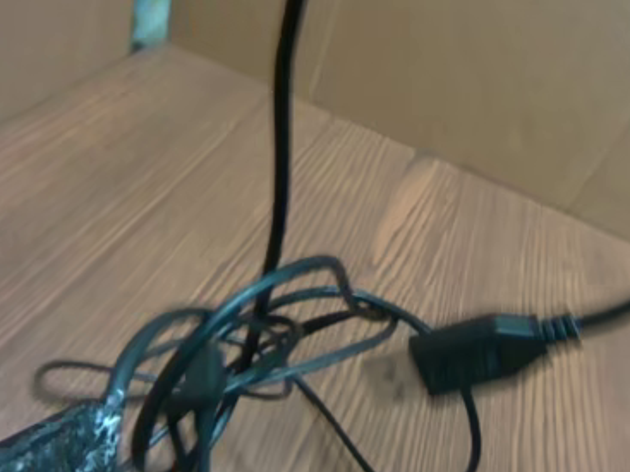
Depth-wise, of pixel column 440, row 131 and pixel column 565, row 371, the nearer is pixel column 565, row 371.
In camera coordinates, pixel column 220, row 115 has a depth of 0.686 meters.
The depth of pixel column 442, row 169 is 0.730 meters.
